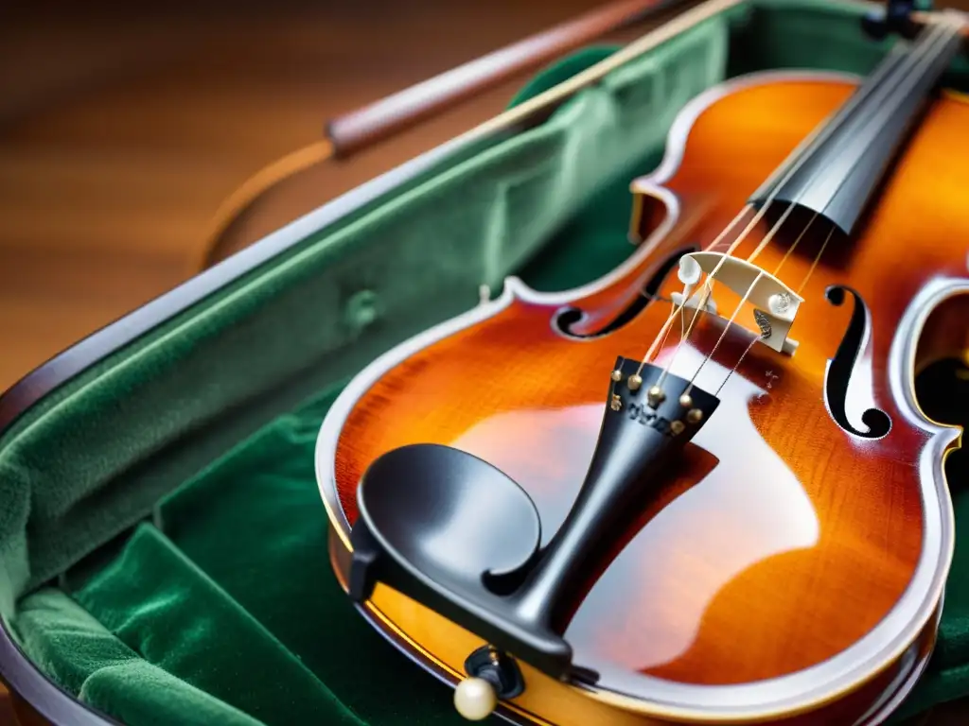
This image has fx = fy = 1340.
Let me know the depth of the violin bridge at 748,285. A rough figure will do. 43 centimeters
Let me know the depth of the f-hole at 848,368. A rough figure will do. 44 centimeters
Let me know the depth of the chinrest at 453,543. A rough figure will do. 36 centimeters
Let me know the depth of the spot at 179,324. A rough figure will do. 47 centimeters
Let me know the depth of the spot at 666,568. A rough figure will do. 37 centimeters
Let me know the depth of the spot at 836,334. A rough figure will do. 45 centimeters
